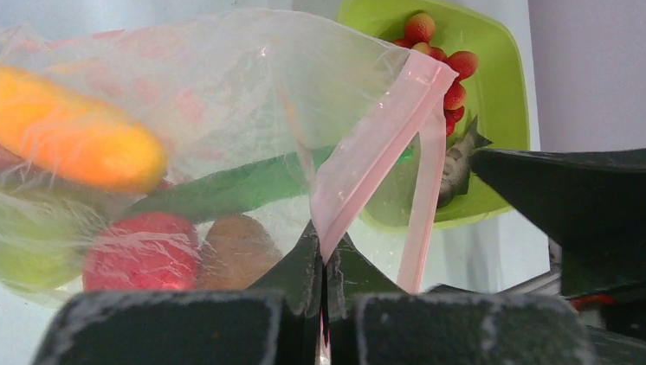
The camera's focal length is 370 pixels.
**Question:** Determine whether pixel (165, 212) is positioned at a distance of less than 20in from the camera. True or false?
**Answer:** true

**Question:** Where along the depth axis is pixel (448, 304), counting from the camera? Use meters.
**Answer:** 0.034m

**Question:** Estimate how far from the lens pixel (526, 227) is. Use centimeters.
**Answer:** 69.8cm

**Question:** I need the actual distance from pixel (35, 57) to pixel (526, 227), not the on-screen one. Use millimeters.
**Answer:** 757mm

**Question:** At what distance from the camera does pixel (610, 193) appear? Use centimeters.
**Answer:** 18.0cm

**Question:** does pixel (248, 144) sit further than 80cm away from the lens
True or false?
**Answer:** false

